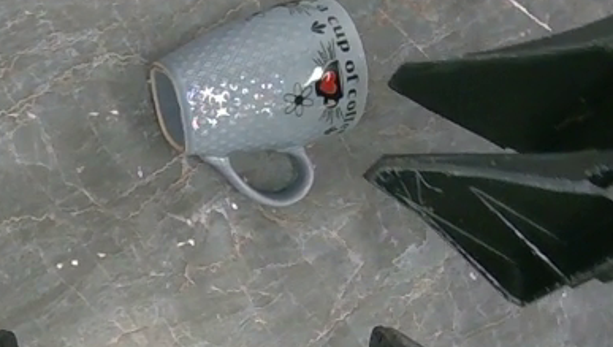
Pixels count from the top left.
Of point 65,240 and point 558,298, which has the smaller depth? Answer in a sentence.
=> In this photo, of point 65,240 and point 558,298, the one closer to the camera is point 65,240.
Of point 488,159 and point 433,282, which has the smaller depth? Answer in a sentence.
=> In this photo, of point 488,159 and point 433,282, the one closer to the camera is point 488,159.
distance from camera to point 403,148? Measure in centimeters. Roughly is fine. Tell me briefly.
=> Looking through the camera, point 403,148 is about 43 centimeters away.
What's the camera's distance to point 580,300? Measure in centimeters. Roughly is fine. Tell me briefly.
=> The depth at point 580,300 is 48 centimeters.
Camera-to-point 468,308 range? Measure in centimeters. Roughly is fine. Tell me briefly.
=> Along the camera's viewing axis, point 468,308 is 43 centimeters out.
